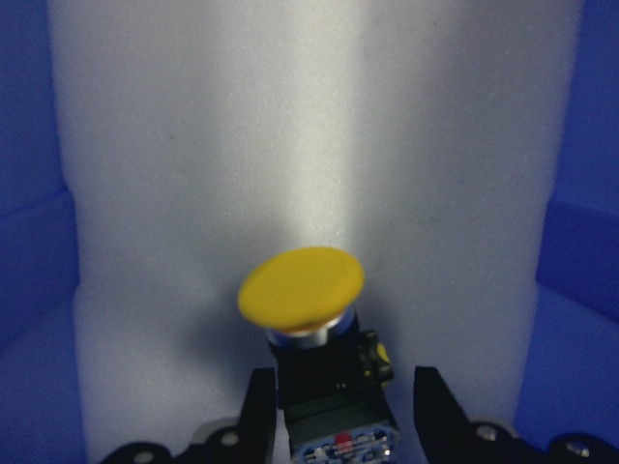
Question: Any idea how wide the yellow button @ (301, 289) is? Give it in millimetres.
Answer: Approx. 42 millimetres

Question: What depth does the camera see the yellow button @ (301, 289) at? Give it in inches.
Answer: Approx. 5.6 inches

